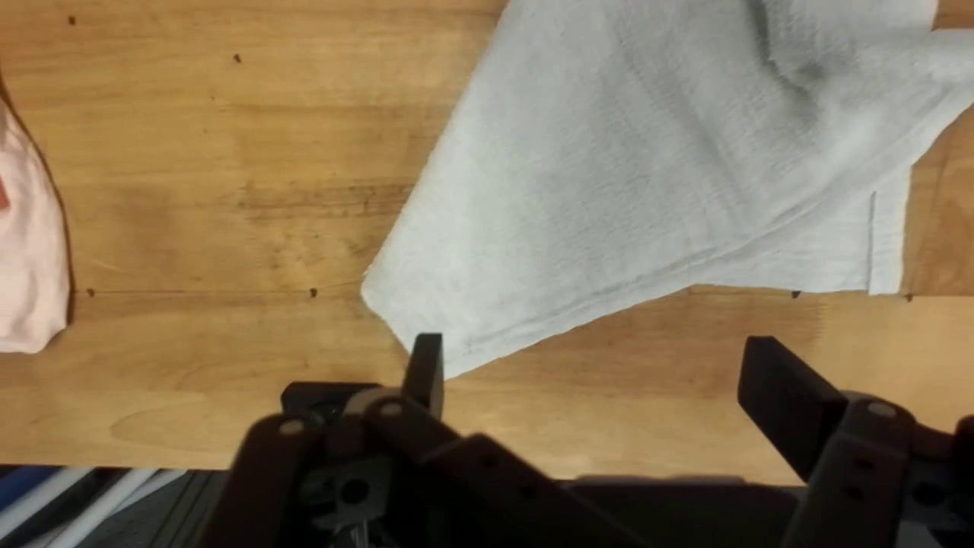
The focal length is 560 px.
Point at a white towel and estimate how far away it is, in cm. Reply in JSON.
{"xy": [609, 183], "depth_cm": 31.5}
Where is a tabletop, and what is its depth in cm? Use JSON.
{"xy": [189, 358], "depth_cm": 38.9}
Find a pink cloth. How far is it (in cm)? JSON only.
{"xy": [30, 251], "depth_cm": 34.8}
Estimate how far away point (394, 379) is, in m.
0.383
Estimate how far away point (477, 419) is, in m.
0.391
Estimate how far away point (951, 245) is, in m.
0.317
